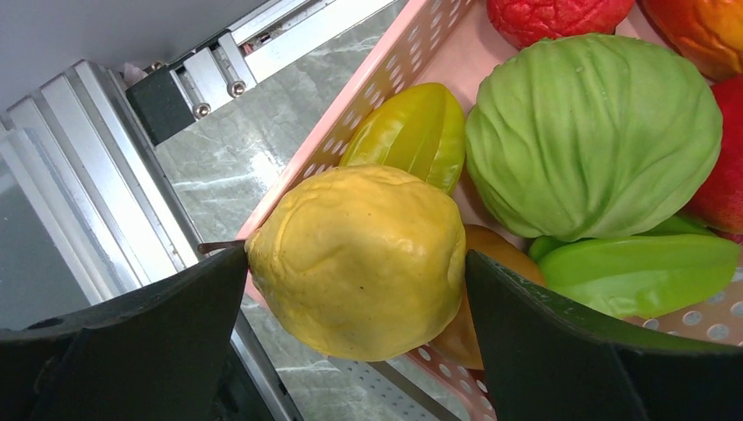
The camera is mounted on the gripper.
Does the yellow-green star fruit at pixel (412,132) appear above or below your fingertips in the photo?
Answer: above
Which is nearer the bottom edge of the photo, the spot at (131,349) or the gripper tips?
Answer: the spot at (131,349)
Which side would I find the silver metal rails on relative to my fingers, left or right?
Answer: left
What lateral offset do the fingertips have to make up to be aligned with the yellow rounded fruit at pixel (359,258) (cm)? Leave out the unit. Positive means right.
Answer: 0.3
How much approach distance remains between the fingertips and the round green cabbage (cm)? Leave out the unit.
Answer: 2.6
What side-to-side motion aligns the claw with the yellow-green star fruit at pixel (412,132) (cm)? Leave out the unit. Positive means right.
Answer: 2.6
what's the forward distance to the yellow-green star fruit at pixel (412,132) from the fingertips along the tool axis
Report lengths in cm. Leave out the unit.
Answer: 6.9
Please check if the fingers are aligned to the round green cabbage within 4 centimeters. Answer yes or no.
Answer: no
